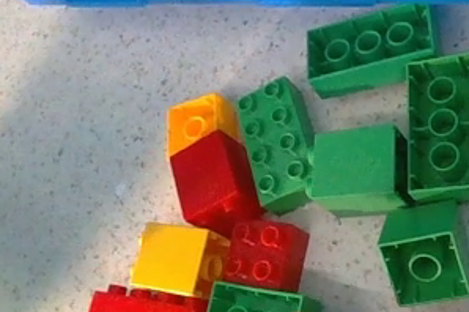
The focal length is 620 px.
<question>A scan reads the image's pixels row by row starting from the top. Which does it reach first, the green lego at [420, 243] or the small green plastic brick at [358, 54]?
(A) the green lego
(B) the small green plastic brick</question>
<answer>B</answer>
<question>If this photo were placed immediately to the left of another photo, would the small green plastic brick at [358, 54] be closer to the join than to this photo's outer edge?
(A) no
(B) yes</question>
<answer>B</answer>
<question>Is the horizontal gap from the green lego at [420, 243] to the right edge bigger than half the image width?
(A) yes
(B) no</question>
<answer>B</answer>
<question>If you pan a magnifier downward starting at the photo's top edge, which of the green lego at [420, 243] or the small green plastic brick at [358, 54] does it pass over first?
(A) the small green plastic brick
(B) the green lego</question>
<answer>A</answer>
<question>If I flick the green lego at [420, 243] sideways toward whichever left-or-right border of the image is farthest, does it go right or left?
(A) right
(B) left</question>
<answer>B</answer>
